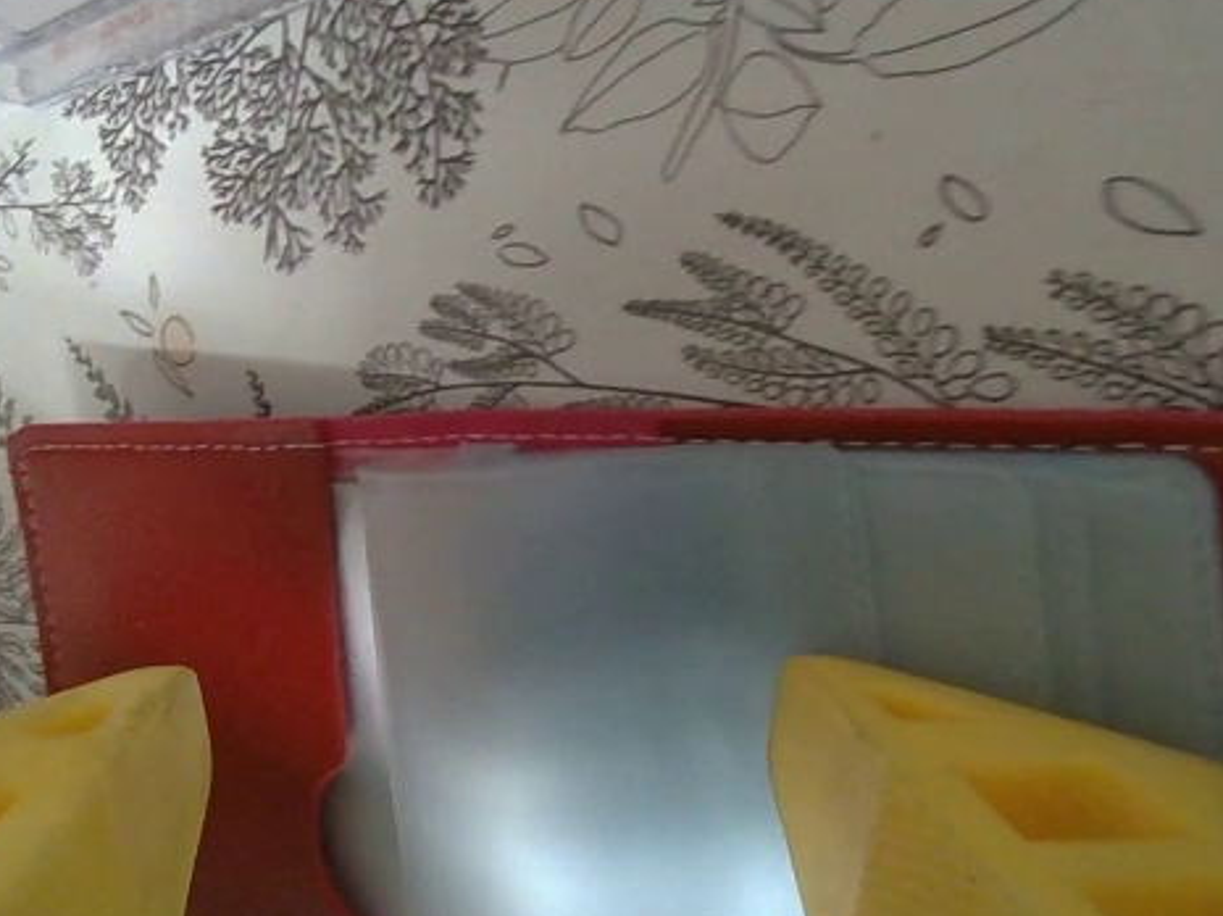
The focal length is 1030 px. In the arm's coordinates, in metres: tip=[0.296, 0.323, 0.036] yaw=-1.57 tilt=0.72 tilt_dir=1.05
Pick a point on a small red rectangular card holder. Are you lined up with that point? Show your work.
Small red rectangular card holder: at (182, 540)
Where the gripper would land if lowered vertically: (573, 655)
Offset right in the image ≈ -0.059 m
Offset up in the image ≈ 0.002 m
Image right, in the arm's axes = (cos(yaw), sin(yaw)) = (cos(-1.57), sin(-1.57)) = (0.001, -1.000)
Image up, in the arm's axes = (-sin(yaw), cos(yaw)) = (1.000, 0.001)
Move = offset right × image right + offset up × image up = -0.059 × (0.001, -1.000) + 0.002 × (1.000, 0.001) = (0.002, 0.059) m
Target = tip + move = (0.296, 0.323) + (0.002, 0.059) = (0.298, 0.382) m
Length of the move = √(0.002² + 0.059²) = 0.059 m
Lined up (within 0.02 m)? 0.059 ≥ 0.02, so no
